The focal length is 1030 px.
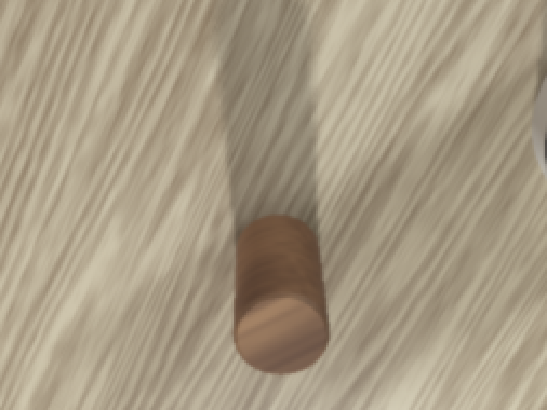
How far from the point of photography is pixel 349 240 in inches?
12.21

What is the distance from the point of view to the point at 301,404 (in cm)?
33.5

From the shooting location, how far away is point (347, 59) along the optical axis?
28.6 centimetres

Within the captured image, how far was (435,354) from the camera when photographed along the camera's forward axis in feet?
1.077

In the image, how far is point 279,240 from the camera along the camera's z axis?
0.289 metres

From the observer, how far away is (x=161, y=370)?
32.9cm

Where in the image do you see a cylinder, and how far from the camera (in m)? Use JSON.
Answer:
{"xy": [279, 296], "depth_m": 0.263}

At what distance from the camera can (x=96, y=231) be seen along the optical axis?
30.7 cm

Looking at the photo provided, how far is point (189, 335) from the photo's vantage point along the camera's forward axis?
0.323m
